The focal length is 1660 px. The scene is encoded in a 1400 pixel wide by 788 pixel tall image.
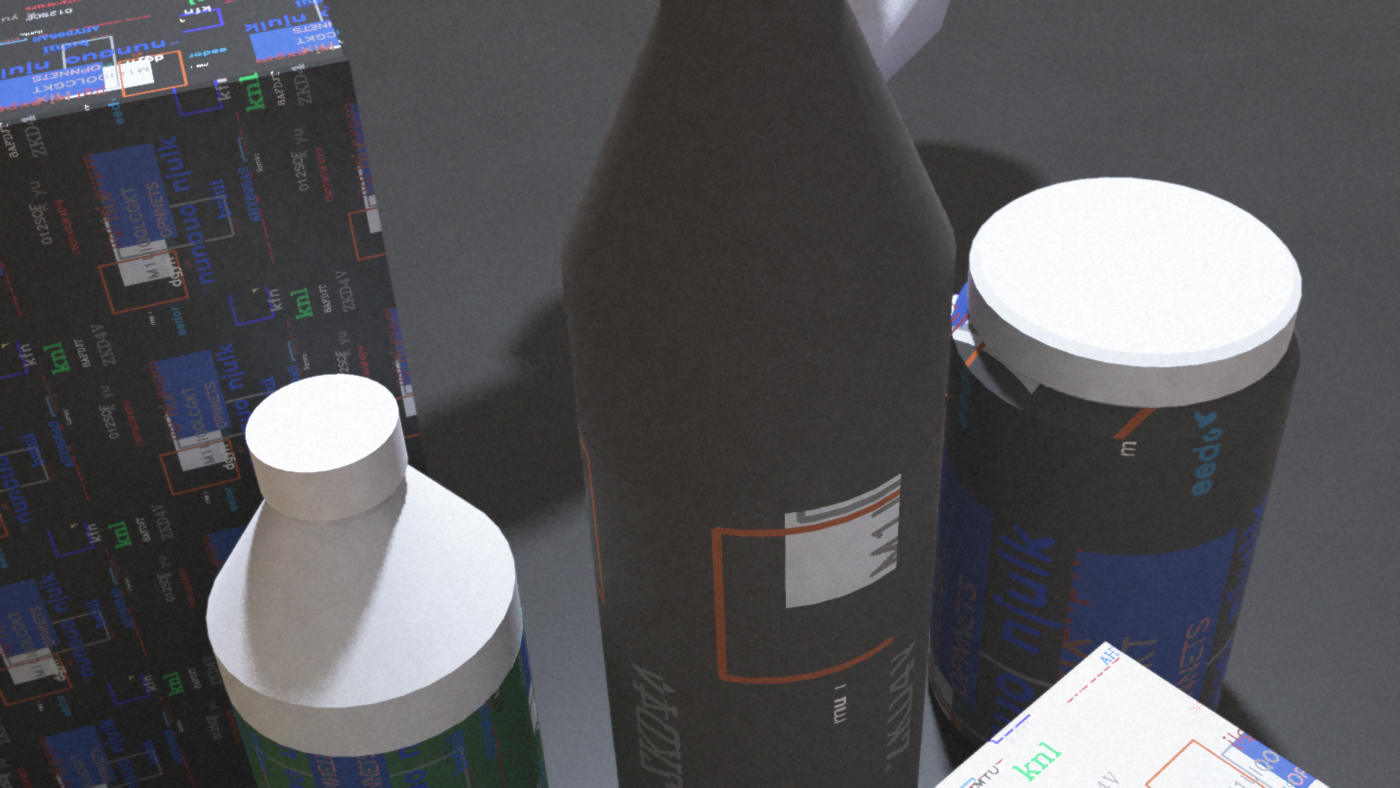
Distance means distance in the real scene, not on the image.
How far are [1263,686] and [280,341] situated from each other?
0.941 ft

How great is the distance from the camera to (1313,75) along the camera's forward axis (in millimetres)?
736

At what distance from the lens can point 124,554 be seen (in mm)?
393

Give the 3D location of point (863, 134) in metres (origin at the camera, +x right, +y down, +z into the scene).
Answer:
(0.028, -0.045, 0.288)

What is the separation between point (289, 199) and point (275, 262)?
1.6 cm

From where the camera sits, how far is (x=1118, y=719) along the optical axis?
12.34 inches

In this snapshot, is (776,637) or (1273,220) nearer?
(776,637)

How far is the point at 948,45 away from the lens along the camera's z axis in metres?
0.771

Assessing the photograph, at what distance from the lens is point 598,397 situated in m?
0.316

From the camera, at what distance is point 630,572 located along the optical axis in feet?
1.115

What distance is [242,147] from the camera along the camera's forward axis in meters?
0.341

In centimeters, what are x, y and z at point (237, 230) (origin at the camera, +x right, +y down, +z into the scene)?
(-9.8, -3.5, 35.2)

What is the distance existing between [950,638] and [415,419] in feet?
0.499

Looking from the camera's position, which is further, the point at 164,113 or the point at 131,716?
the point at 131,716

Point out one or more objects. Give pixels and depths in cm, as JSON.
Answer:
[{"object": "jar", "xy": [1106, 441], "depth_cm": 36.4}]

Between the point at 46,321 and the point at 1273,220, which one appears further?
the point at 1273,220

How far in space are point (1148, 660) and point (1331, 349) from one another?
0.740 ft

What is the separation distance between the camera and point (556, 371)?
1.944 ft
